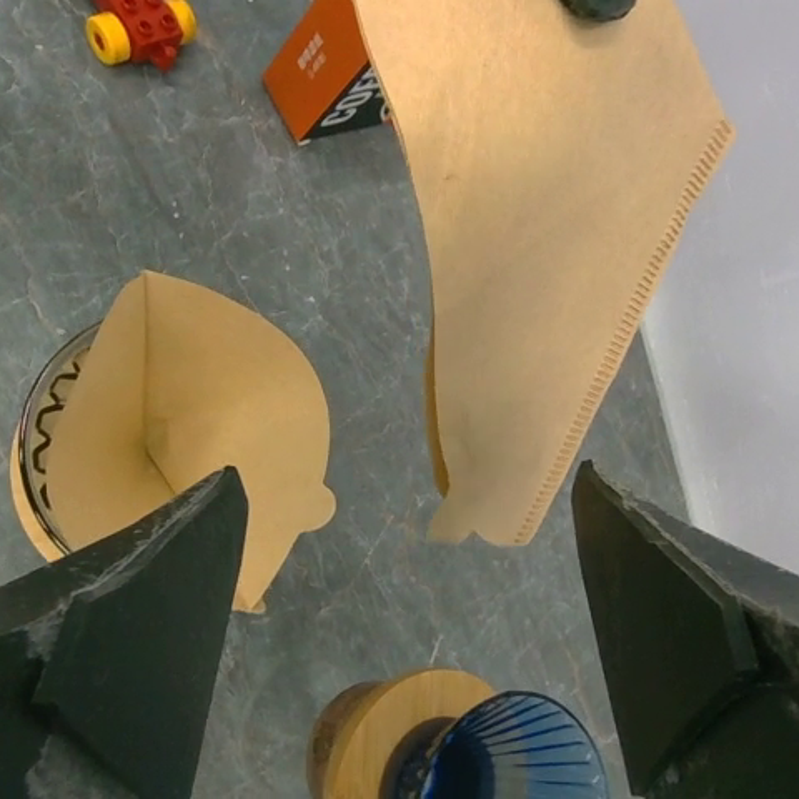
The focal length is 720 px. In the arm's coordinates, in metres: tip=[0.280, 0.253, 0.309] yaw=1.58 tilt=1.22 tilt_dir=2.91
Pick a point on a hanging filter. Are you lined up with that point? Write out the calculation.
Hanging filter: pixel (546, 250)
Where the gripper would land if it went straight down: (408, 482)
Offset right in the picture ≈ 0.002 m
Offset up in the picture ≈ 0.036 m
Picture right, in the arm's axes = (cos(yaw), sin(yaw)) = (cos(1.58), sin(1.58)) = (-0.009, 1.000)
Picture up, in the arm's axes = (-sin(yaw), cos(yaw)) = (-1.000, -0.009)
Move = offset right × picture right + offset up × picture up = 0.002 × (-0.009, 1.000) + 0.036 × (-1.000, -0.009) = (-0.036, 0.002) m
New position = tip + move = (0.280, 0.253) + (-0.036, 0.002) = (0.244, 0.255) m
Distance to move = √((-0.036)² + 0.002²) = 0.036 m
Lined up (within 0.02 m)? 0.036 ≥ 0.02, so no
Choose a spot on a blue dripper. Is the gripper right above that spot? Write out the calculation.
Blue dripper: pixel (496, 753)
Where the gripper would land if it went straight down: (408, 482)
Offset right in the picture ≈ 0.131 m
Offset up in the picture ≈ -0.089 m
Picture right, in the arm's axes = (cos(yaw), sin(yaw)) = (cos(1.58), sin(1.58)) = (-0.009, 1.000)
Picture up, in the arm's axes = (-sin(yaw), cos(yaw)) = (-1.000, -0.009)
Move = offset right × picture right + offset up × picture up = 0.131 × (-0.009, 1.000) + (-0.089) × (-1.000, -0.009) = (0.088, 0.132) m
New position = tip + move = (0.280, 0.253) + (0.088, 0.132) = (0.368, 0.385) m
Distance to move = √(0.088² + 0.132²) = 0.159 m
Lined up (within 0.02 m)? 0.159 ≥ 0.02, so no
